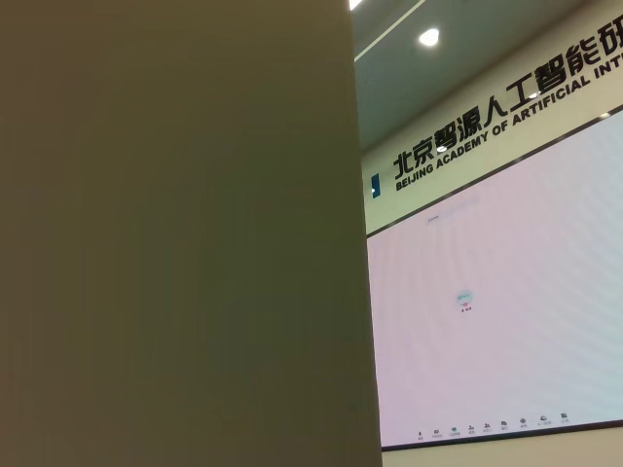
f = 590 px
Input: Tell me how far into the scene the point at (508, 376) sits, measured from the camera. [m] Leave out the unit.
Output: 4.462
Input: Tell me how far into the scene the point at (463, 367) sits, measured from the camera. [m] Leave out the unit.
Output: 4.672
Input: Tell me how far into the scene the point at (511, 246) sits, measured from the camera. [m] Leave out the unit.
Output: 4.294
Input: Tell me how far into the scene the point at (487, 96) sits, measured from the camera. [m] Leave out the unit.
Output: 4.911
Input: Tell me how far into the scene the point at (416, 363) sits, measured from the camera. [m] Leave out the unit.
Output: 4.949
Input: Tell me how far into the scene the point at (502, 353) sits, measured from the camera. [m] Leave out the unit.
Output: 4.407
